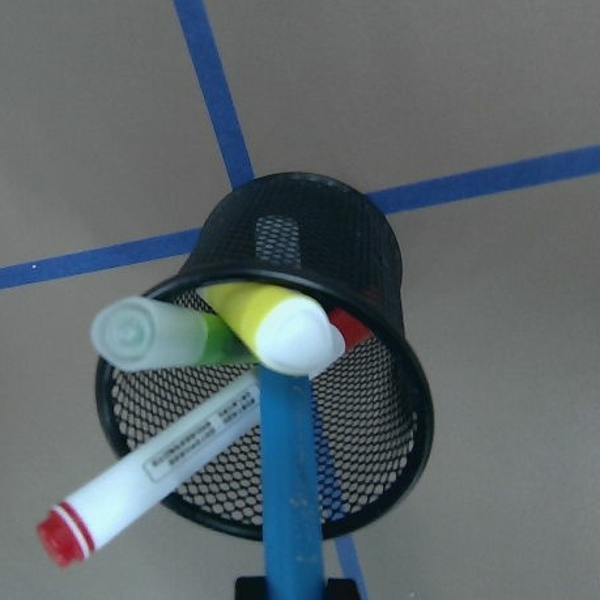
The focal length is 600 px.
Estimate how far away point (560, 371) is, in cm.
23.9
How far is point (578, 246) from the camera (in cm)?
21.7
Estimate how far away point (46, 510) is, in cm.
33.4
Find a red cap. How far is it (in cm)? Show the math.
Pixel: (58, 540)
Edges: (47, 519), (71, 561)
Size in the image = √((71 - 47)² + (561 - 519)²) = 48 px
Physical size ≈ 1.2 cm
Depth = focal length × physical size / size in the image = 600 × 1.2 / 48 = 15.0 cm
